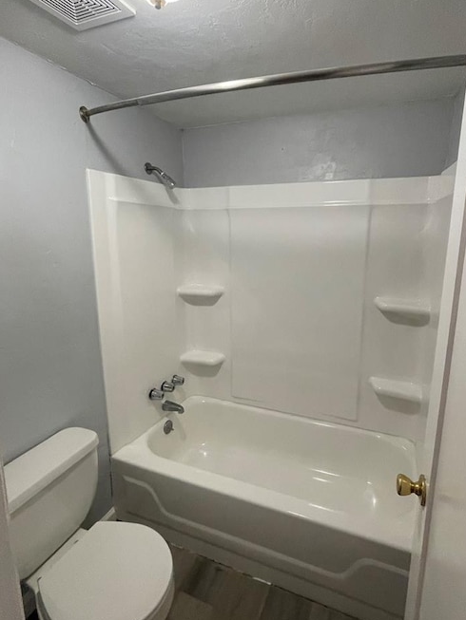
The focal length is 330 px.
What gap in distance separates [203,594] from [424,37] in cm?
241

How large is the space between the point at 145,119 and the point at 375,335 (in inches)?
69.9

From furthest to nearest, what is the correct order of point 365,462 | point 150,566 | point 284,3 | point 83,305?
point 365,462 → point 83,305 → point 150,566 → point 284,3

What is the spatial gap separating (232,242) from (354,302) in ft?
2.74

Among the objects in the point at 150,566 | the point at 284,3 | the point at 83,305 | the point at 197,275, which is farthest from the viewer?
the point at 197,275

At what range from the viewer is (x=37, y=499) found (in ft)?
4.20

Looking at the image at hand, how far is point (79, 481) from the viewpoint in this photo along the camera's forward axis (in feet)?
4.74

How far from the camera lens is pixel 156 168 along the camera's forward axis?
1.86 metres

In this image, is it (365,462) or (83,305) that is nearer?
(83,305)

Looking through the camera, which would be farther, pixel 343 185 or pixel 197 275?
pixel 197 275

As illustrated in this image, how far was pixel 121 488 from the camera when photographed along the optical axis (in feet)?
6.00

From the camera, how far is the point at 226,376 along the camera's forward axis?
228cm

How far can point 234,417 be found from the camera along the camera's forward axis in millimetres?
2254

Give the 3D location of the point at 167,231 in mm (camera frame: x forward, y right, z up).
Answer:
(2023, -389, 493)

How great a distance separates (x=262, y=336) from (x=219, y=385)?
0.50 metres

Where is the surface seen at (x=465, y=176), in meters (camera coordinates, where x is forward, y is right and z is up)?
(0.56, 0.44, 0.25)

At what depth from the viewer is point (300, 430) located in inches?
81.1

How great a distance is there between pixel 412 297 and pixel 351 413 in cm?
77

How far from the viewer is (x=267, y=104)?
1.68 m

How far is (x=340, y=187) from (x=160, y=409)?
66.2 inches

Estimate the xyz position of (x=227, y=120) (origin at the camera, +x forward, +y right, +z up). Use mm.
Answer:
(1949, -23, 1172)

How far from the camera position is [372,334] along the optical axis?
1.80 metres

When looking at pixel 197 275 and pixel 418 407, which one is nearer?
pixel 418 407
